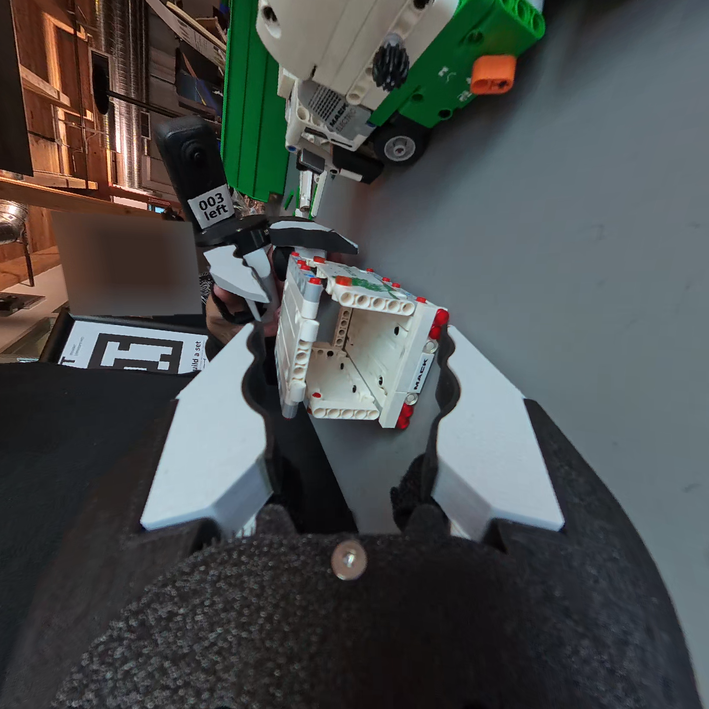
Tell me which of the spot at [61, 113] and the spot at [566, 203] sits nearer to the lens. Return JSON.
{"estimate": "spot at [566, 203]"}
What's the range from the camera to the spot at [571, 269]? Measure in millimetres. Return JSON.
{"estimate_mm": 101}
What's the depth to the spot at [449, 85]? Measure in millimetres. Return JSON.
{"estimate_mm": 124}
